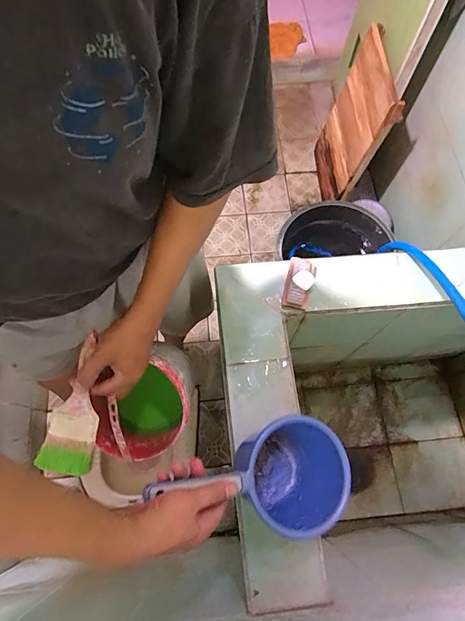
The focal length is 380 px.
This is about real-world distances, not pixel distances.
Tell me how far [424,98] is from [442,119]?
16.1 cm

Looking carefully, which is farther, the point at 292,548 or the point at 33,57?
the point at 292,548

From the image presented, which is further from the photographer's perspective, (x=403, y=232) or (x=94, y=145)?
(x=403, y=232)

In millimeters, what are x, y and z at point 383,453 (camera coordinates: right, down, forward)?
(498, 469, 1257)

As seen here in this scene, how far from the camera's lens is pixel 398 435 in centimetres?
129.0

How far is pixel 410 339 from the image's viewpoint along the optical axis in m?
1.063

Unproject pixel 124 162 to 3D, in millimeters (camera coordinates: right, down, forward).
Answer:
(-77, -105, 270)

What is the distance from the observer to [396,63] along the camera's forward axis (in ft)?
4.392

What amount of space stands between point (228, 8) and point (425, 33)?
1350 millimetres

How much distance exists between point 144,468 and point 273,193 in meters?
1.300

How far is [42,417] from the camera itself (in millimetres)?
1218

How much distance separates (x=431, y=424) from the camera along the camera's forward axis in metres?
1.295

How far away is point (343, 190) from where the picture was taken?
1591 millimetres

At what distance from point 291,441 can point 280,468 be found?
46 millimetres

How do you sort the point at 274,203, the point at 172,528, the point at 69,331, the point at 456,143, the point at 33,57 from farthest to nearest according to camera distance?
1. the point at 274,203
2. the point at 456,143
3. the point at 69,331
4. the point at 172,528
5. the point at 33,57

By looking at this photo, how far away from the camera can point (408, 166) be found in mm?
1545

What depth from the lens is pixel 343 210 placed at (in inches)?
51.17

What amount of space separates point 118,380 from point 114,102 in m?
0.339

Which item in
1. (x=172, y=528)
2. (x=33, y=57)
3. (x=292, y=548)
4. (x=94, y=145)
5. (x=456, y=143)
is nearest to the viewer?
(x=33, y=57)

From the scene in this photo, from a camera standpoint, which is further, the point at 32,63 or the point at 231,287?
the point at 231,287

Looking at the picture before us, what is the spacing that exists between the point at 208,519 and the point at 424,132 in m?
1.535

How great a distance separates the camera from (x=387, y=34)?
1.375 metres

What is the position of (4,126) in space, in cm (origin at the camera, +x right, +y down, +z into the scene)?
(-12.5, -10.0, 20.9)
